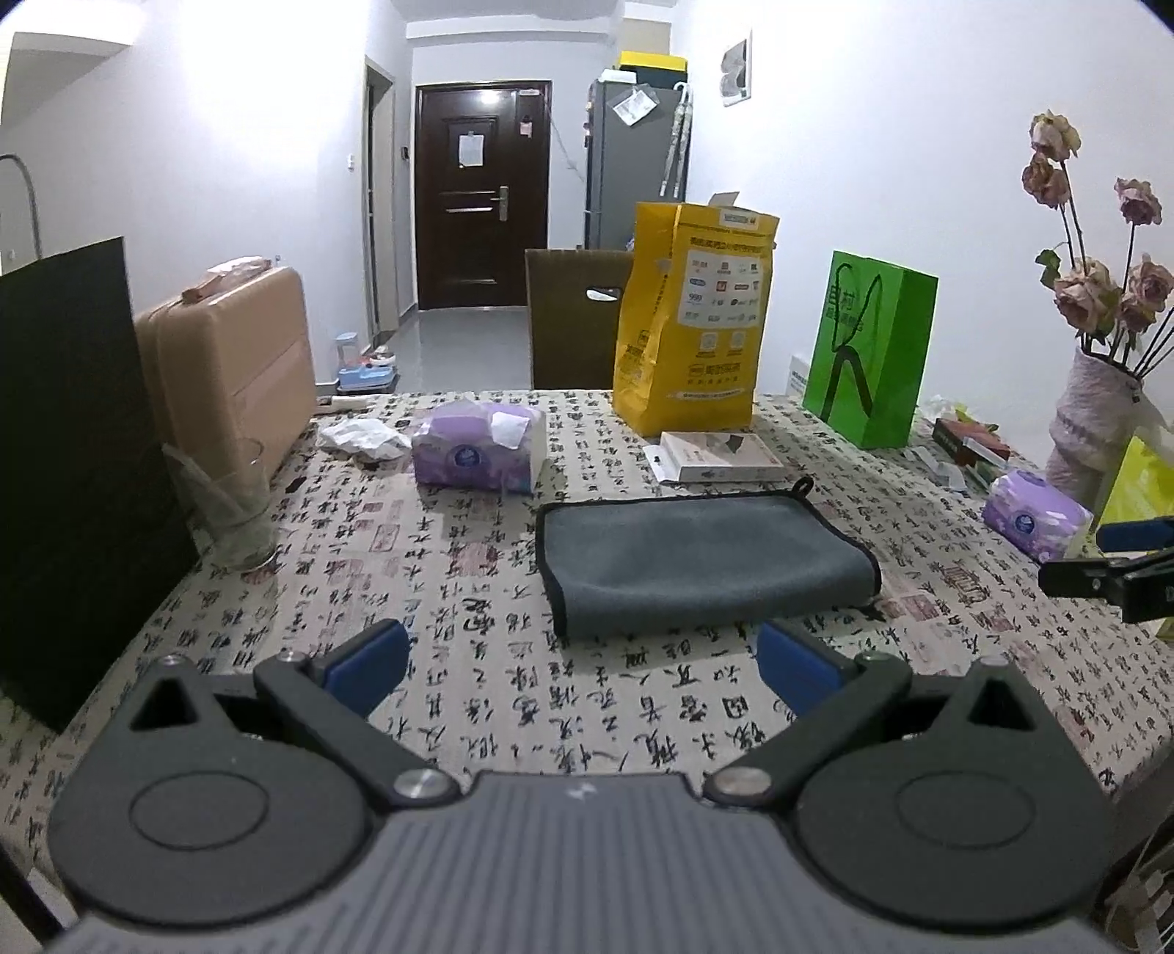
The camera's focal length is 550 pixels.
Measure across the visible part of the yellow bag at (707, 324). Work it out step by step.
Actual size ≈ 19.1 cm
Edge pixels: (620, 312), (761, 332)
Size in the image = √((761 − 620)² + (332 − 312)²) = 142 px
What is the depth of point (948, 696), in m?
0.075
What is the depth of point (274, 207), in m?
2.232
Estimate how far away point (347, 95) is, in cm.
237.6
